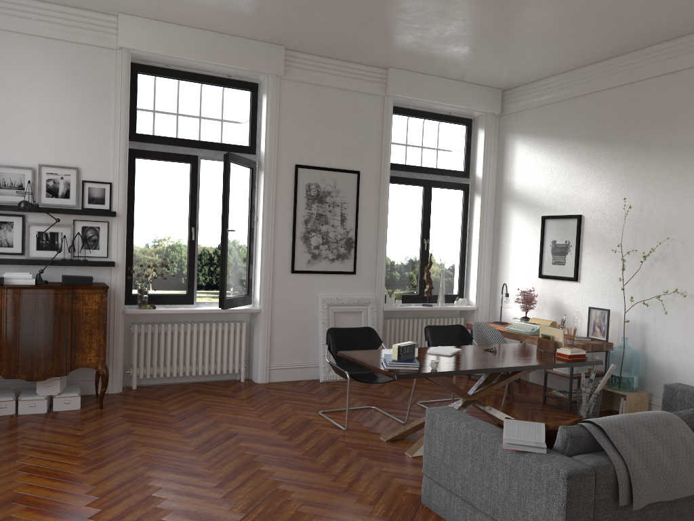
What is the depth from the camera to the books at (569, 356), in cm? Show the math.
Edges: (556, 355), (585, 358)
Real size across the line of sight ≈ 28.0 cm
Apparent size = √((585 - 556)² + (358 - 355)²) = 29 px
Focal length ≈ 600 px
Depth = focal length · real size / apparent size = 600 · 28.0 / 29 = 579.3 cm
